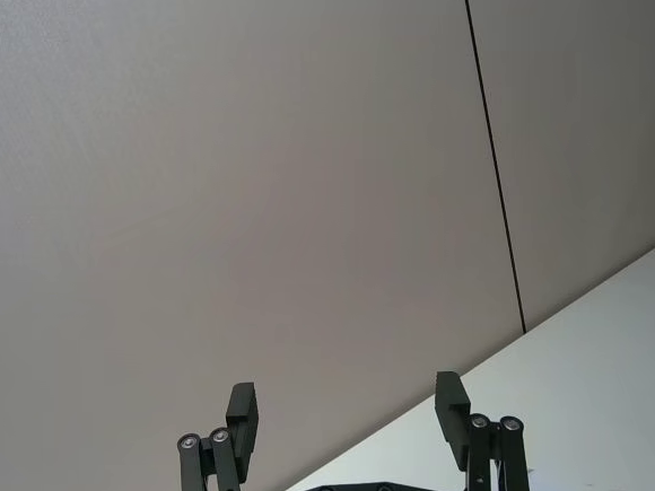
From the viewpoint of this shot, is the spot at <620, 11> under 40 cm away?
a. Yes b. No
b
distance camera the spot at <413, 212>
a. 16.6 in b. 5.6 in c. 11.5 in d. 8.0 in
a
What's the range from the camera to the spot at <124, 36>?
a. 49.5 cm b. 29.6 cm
b
